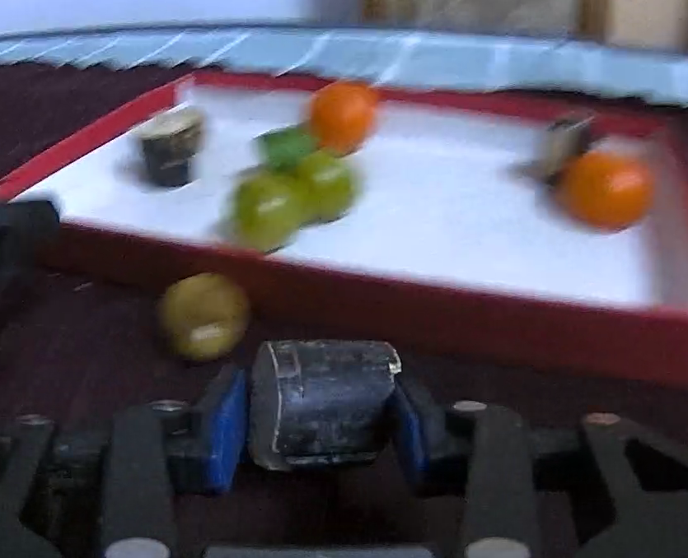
the spot at pixel <348, 174> camera distance	28 cm
the spot at pixel <566, 444> or the spot at pixel <614, 211> in front	the spot at pixel <566, 444>
the spot at pixel <221, 211> distance from viewpoint	31 cm
the spot at pixel <551, 159> z distance from camera	30 cm
range to the spot at pixel <53, 383>	21 cm
line length the spot at pixel <614, 211> to the spot at pixel <221, 211>	19 cm
the spot at pixel <503, 491> z distance from camera	7 cm
